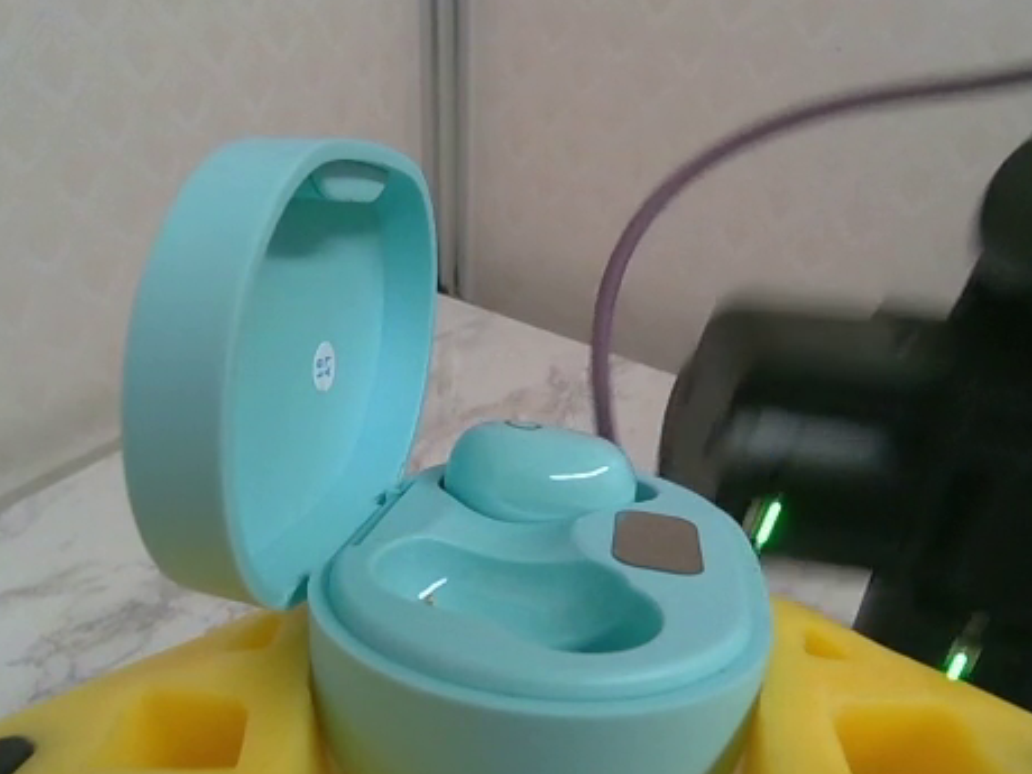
[request] If we keep only the pixel columns to the right of the tiny teal earbud @ x=514, y=470's center, is the lid's center kept?
[reply] no
[request] If the lid got shoved toward the tiny teal earbud @ x=514, y=470, would it move to the right from the camera's view?
[reply] yes
[request] If y counts upward from the bottom of the image, does max(y of the tiny teal earbud @ x=514, y=470, y of the lid) equal the y of the tiny teal earbud @ x=514, y=470?
[reply] no
